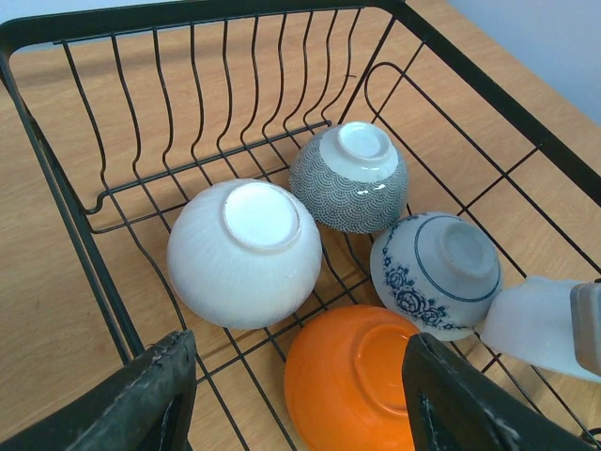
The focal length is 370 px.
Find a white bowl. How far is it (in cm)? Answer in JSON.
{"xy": [246, 252], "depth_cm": 23.5}
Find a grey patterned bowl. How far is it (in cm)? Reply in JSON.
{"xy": [349, 178], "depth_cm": 30.7}
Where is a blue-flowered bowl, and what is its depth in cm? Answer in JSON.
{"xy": [437, 272], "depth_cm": 27.7}
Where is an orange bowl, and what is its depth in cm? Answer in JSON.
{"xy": [362, 386], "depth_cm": 21.5}
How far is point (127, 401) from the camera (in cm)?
6.0
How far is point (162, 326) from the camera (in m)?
0.279
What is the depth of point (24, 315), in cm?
25.9
